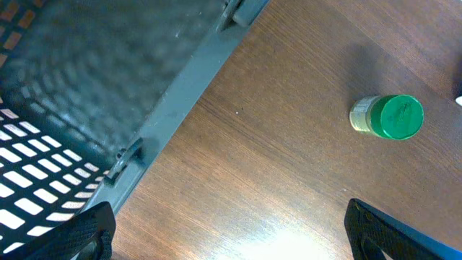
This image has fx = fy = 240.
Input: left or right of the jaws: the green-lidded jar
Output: right
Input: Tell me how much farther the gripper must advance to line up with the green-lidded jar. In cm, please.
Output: 24.2
